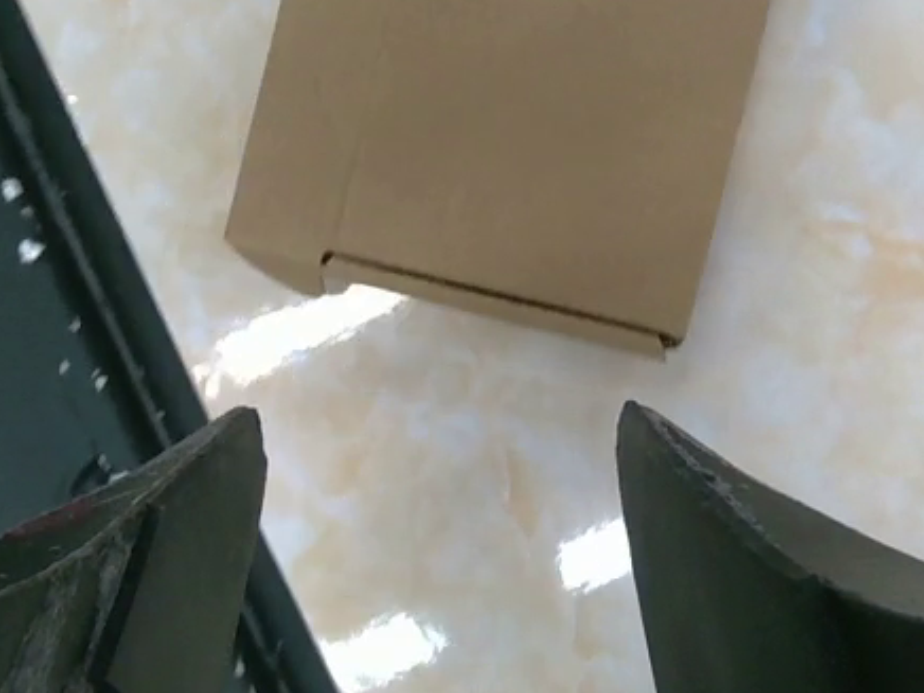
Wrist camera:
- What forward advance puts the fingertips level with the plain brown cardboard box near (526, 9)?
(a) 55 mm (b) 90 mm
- (b) 90 mm
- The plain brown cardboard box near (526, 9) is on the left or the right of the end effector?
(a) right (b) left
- (a) right
